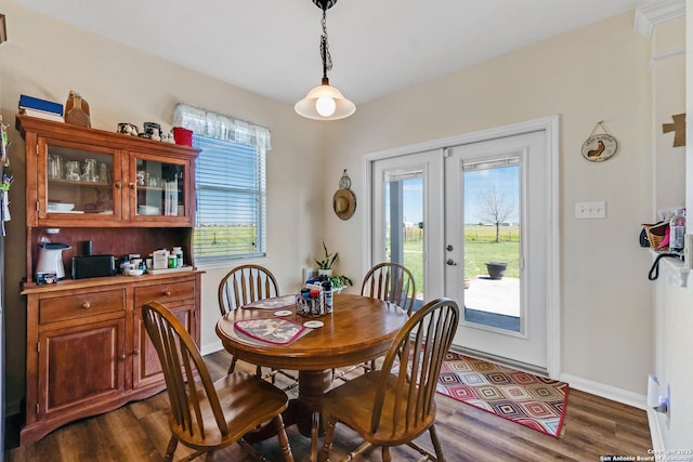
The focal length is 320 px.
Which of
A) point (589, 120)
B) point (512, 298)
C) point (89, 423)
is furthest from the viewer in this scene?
point (512, 298)

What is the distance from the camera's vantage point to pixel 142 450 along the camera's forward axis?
174 centimetres

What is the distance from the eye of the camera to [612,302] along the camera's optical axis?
2.26m

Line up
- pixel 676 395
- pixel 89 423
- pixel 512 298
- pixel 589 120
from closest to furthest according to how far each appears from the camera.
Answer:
1. pixel 676 395
2. pixel 89 423
3. pixel 589 120
4. pixel 512 298

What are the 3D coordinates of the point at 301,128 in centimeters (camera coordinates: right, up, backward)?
(-55, 125, -390)

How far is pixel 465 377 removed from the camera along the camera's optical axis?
8.45 ft

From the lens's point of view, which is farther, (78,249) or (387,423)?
(78,249)

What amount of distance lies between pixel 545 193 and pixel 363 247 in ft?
6.18

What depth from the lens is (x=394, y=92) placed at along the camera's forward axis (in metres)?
3.46

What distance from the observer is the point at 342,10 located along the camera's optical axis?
214 centimetres

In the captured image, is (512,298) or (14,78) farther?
(512,298)

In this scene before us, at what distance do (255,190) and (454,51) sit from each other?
2321 mm

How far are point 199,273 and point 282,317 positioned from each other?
3.56 ft

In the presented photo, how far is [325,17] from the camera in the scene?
7.26ft

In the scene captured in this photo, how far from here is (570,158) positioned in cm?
243

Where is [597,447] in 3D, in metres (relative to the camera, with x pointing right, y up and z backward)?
(1.36, -1.17, -1.74)

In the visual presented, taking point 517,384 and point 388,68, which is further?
point 388,68

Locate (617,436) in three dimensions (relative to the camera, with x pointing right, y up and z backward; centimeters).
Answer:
(154, -117, -183)

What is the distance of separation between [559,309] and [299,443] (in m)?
2.10

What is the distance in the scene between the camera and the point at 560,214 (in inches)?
96.9

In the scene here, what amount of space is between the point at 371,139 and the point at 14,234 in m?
3.13

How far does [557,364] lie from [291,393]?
204 centimetres

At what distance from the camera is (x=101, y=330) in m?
2.05
